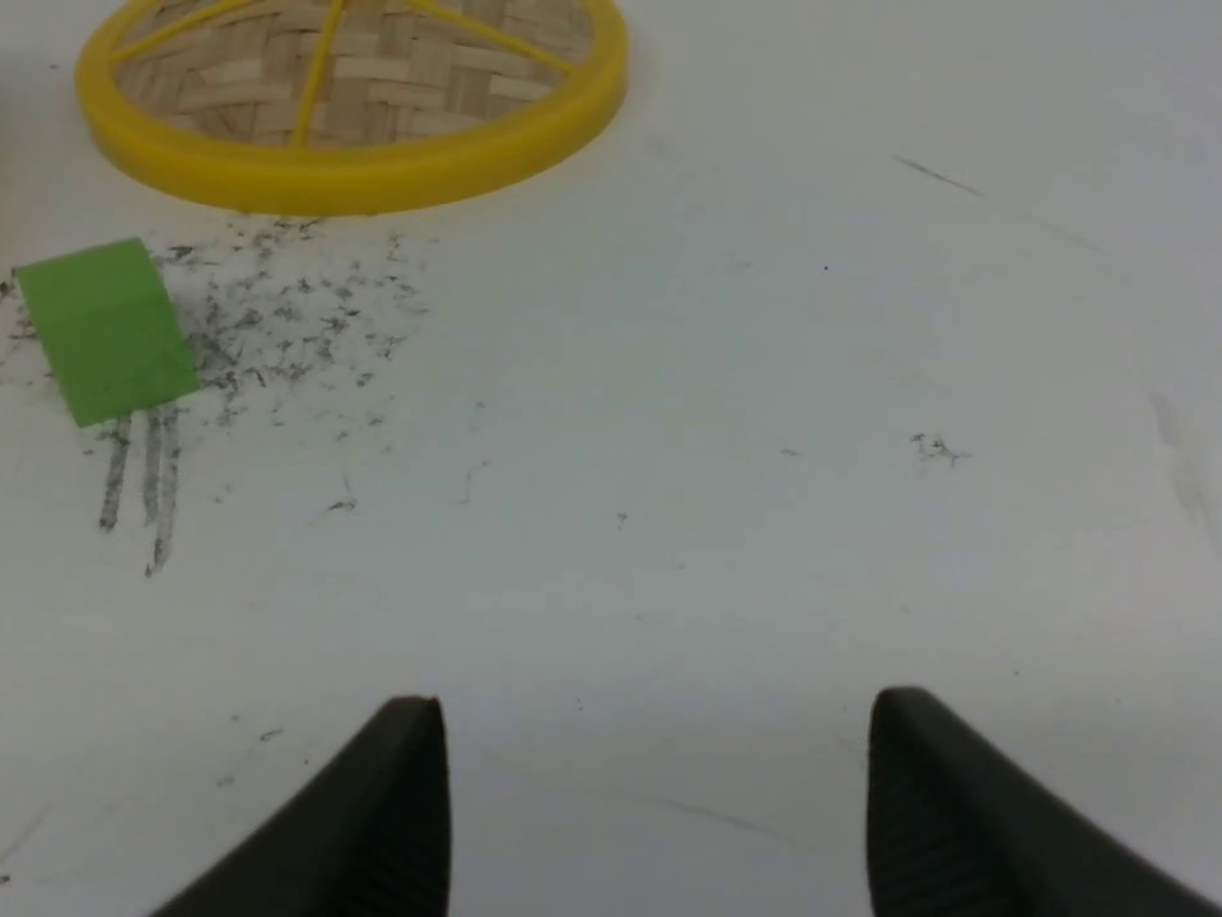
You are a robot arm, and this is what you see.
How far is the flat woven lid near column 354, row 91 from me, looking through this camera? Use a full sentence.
Seen from the camera, the flat woven lid near column 354, row 91 lies at a depth of 42.2 centimetres.

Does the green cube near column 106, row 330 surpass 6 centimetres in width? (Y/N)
N

